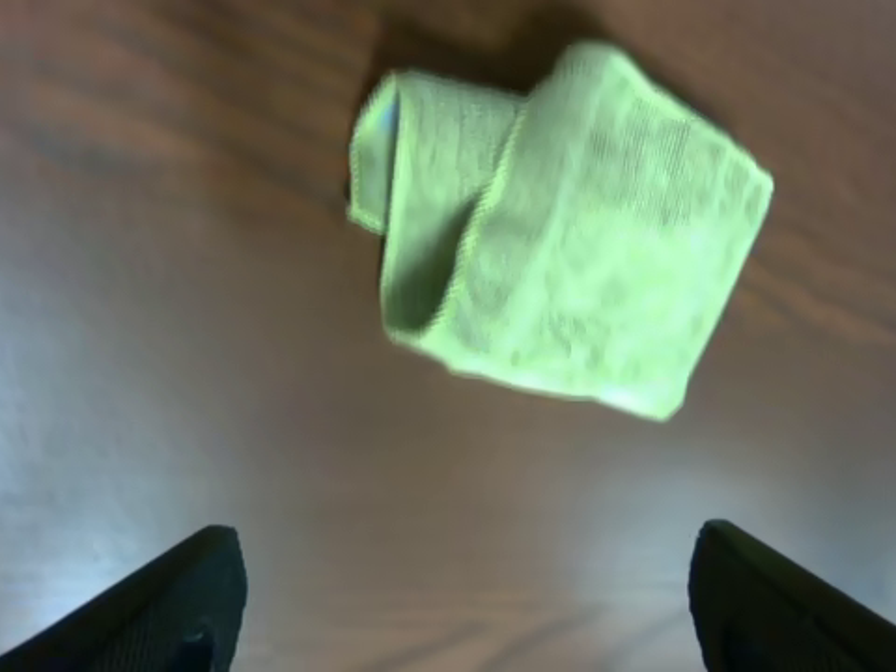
**Is the breadth of the green cloth seen at (566, 202) smaller than 200 mm? Reply YES or NO.**
YES

**camera to the green cloth seen at (566, 202) distance pls
Give it in mm.**
203 mm

